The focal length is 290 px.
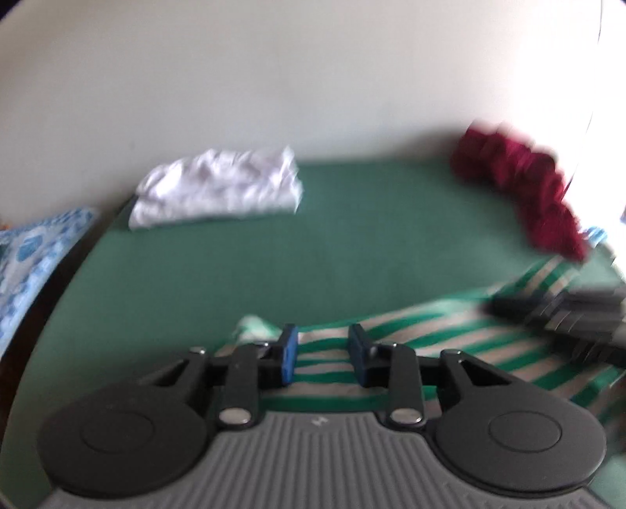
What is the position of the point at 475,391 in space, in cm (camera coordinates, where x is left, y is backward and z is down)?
(-4.2, -6.7, 3.5)

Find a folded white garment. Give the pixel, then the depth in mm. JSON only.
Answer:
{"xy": [218, 192], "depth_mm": 368}

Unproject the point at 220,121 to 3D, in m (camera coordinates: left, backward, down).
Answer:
(0.191, -0.470, -0.261)

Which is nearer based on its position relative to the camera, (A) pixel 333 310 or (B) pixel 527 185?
(A) pixel 333 310

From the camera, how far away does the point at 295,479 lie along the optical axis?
0.044 meters

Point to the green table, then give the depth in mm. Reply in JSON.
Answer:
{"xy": [313, 255], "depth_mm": 306}

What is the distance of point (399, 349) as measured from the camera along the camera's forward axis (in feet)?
0.326

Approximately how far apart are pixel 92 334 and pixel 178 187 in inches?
9.35

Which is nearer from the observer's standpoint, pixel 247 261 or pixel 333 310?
pixel 333 310

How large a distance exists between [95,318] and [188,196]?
205 mm

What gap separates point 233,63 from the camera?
0.407 m

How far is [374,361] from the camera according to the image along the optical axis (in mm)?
102

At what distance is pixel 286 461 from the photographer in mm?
49

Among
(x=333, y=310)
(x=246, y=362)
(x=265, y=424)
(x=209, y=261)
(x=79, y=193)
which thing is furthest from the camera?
(x=79, y=193)

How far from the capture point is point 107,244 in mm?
325

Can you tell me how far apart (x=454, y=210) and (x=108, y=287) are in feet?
1.502

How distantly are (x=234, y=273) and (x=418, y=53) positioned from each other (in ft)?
1.665

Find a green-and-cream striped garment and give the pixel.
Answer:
(450, 333)

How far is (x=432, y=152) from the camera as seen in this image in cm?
56.1

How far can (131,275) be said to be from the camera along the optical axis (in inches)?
10.88
